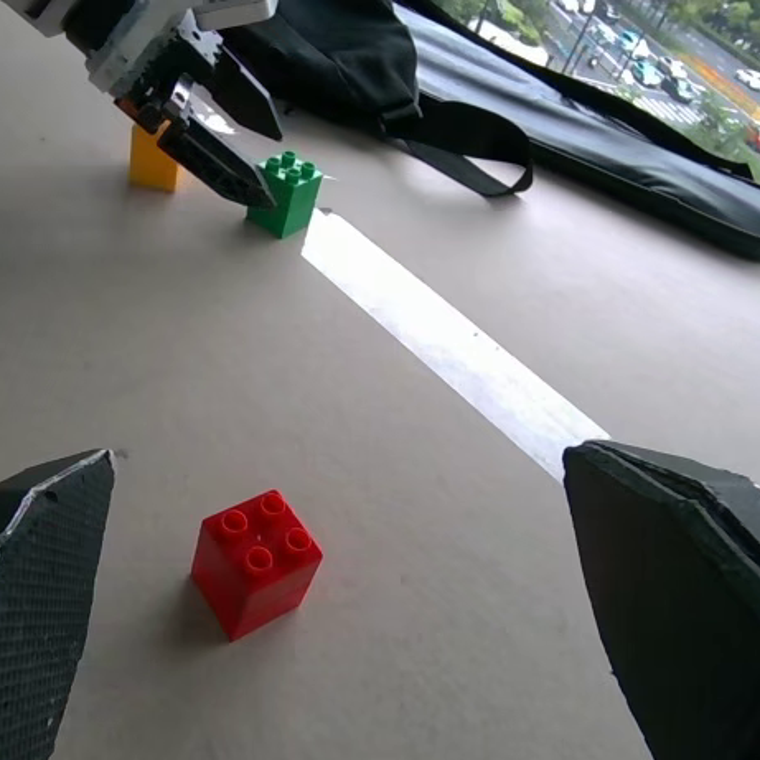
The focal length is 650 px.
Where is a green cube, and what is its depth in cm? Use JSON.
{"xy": [287, 193], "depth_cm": 37.6}
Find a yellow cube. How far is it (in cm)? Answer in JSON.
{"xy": [155, 160], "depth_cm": 39.4}
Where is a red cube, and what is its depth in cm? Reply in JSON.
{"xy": [258, 566], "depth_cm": 19.7}
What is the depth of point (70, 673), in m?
0.085
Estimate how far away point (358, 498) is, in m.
0.265
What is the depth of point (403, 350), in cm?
34.3
